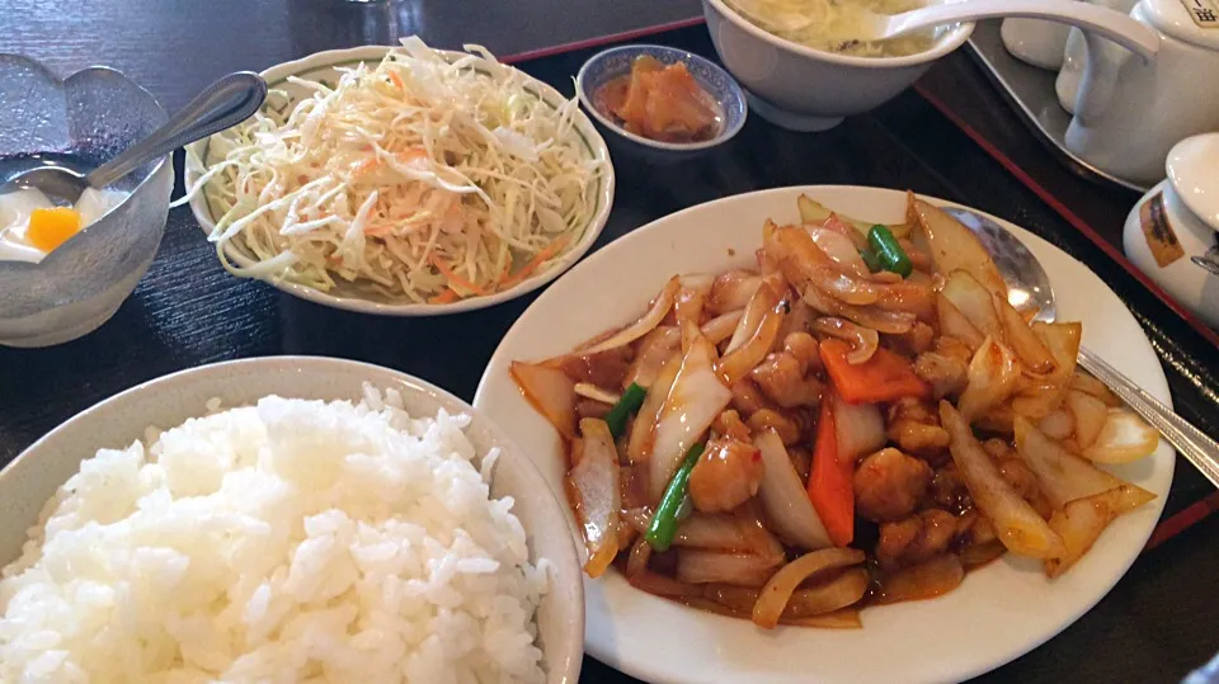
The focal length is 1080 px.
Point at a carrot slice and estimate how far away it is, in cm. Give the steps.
Location: (832, 481)
Edge pixels: (822, 399), (841, 545)
Size in the image = sqrt((841 - 822)^2 + (545 - 399)^2) = 147 px
Physical size: about 4.8 cm
Distance from the camera = focal length * physical size / size in the image = 1080 * 4.8 / 147 = 35.3 cm
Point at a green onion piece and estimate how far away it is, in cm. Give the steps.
Location: (672, 503)
Edge pixels: (653, 548), (700, 442)
Size in the image = sqrt((700 - 653)^2 + (548 - 442)^2) = 116 px
Physical size: about 3.7 cm
Distance from the camera = focal length * physical size / size in the image = 1080 * 3.7 / 116 = 34.4 cm
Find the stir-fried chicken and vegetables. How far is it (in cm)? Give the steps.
Location: (837, 429)
Edge pixels: (568, 439), (1152, 429)
Size in the image = sqrt((1152 - 568)^2 + (439 - 429)^2) = 584 px
Physical size: about 20.0 cm
Distance from the camera = focal length * physical size / size in the image = 1080 * 20.0 / 584 = 37.0 cm
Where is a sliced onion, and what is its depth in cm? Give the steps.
Location: (686, 414)
Edge pixels: (652, 499), (712, 345)
Size in the image = sqrt((712 - 652)^2 + (499 - 345)^2) = 165 px
Physical size: about 5.6 cm
Distance from the camera = focal length * physical size / size in the image = 1080 * 5.6 / 165 = 36.7 cm
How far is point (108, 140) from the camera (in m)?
0.414
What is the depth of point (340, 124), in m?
0.435
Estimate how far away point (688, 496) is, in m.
0.349
